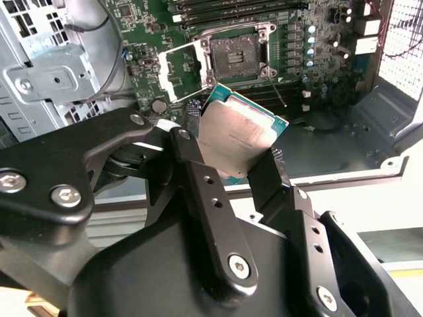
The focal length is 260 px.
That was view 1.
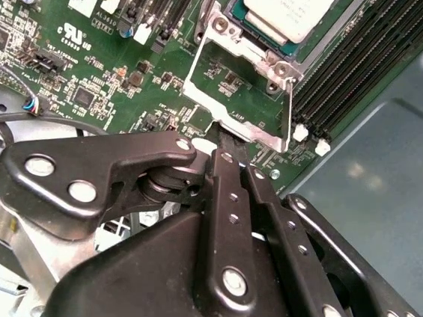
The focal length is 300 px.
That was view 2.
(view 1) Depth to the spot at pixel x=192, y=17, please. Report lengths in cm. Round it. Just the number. 30
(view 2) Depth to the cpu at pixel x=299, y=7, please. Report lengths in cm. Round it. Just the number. 16
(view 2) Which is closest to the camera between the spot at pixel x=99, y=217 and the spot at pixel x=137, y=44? spot at pixel x=99, y=217
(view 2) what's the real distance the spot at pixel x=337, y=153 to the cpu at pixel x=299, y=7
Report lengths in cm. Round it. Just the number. 10
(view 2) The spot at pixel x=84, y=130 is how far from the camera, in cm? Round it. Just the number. 20
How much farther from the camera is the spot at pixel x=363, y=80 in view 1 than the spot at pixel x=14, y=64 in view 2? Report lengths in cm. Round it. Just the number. 15
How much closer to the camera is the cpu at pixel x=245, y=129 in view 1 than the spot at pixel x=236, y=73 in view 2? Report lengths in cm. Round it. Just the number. 5
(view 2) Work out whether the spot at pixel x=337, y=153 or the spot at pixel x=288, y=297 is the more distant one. spot at pixel x=337, y=153
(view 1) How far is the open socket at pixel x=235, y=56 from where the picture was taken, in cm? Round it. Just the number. 33
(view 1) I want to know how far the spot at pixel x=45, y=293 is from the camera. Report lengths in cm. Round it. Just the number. 6
